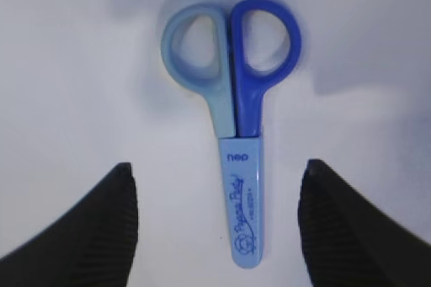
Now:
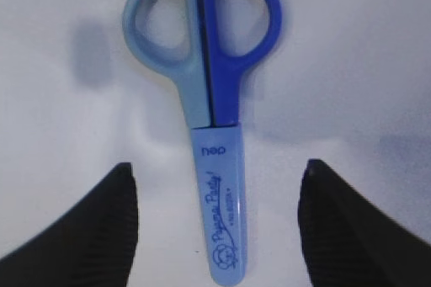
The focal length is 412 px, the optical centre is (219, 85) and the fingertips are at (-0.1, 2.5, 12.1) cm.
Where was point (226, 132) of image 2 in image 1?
[249, 141]
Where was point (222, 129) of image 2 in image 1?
[246, 139]
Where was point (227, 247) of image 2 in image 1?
[247, 237]
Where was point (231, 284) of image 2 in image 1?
[250, 267]
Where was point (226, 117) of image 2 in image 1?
[249, 129]
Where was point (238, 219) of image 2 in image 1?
[257, 214]
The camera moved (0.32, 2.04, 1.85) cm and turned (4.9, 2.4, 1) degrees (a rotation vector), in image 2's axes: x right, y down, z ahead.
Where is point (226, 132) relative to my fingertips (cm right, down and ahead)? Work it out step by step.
In image 1: (249, 141)
Lens distortion: small
Corrected for the turn = (249, 141) rotated by (-4.9, -2.4, -1) degrees = (233, 177)
Parallax in y = 177 - 132 = 45 px
Pixels from centre = 177 - 85 = 92 px
Depth = (focal length × move down - pixels from centre × move ahead) / parallax = (412 × 2.04 - 92 × 1.85) / 45 = (840.48 - 170.2) / 45 = 670.28 / 45 = 14.9 cm
Right of the camera = (x - centre x) × depth / focal length = (226 - 219) × 14.9 / 412 = 0.3 cm
Down from the camera = (y - centre y) × depth / focal length = (132 - 85) × 14.9 / 412 = 1.7 cm
Offset = (right, down, depth) - fingertips = (0.3, 1.7, 14.9) - (-0.1, 2.5, 12.1) = (0.4, -0.8, 2.8) cm
Between the fingers? no
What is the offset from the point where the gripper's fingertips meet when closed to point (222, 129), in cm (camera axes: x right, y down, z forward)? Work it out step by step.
In image 1: (246, 139)
Lens distortion: small
Corrected for the turn = (246, 139) rotated by (-4.9, -2.4, -1) degrees = (230, 175)
Parallax in y = 175 - 129 = 46 px
Pixels from centre = 175 - 85 = 90 px
Depth = (focal length × move down - pixels from centre × move ahead) / parallax = (412 × 2.04 - 90 × 1.85) / 46 = (840.48 - 166.5) / 46 = 673.98 / 46 = 14.7 cm
Right of the camera = (x - centre x) × depth / focal length = (222 - 219) × 14.7 / 412 = 0.1 cm
Down from the camera = (y - centre y) × depth / focal length = (129 - 85) × 14.7 / 412 = 1.6 cm
Offset = (right, down, depth) - fingertips = (0.1, 1.6, 14.7) - (-0.1, 2.5, 12.1) = (0.2, -0.9, 2.6) cm
Between the fingers? no
